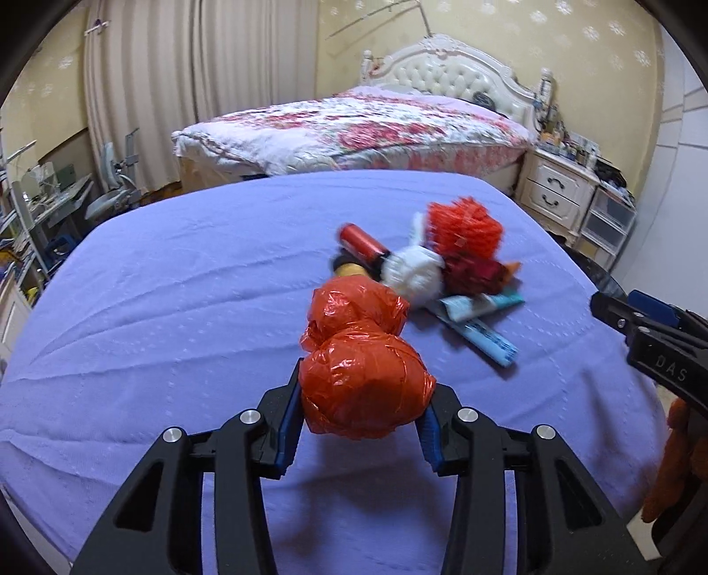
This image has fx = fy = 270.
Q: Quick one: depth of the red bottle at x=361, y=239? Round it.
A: Roughly 23 centimeters
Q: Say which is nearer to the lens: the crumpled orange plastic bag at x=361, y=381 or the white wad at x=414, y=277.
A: The crumpled orange plastic bag
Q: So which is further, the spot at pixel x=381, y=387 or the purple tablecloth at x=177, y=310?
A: The purple tablecloth at x=177, y=310
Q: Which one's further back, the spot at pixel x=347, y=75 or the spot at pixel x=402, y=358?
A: The spot at pixel x=347, y=75
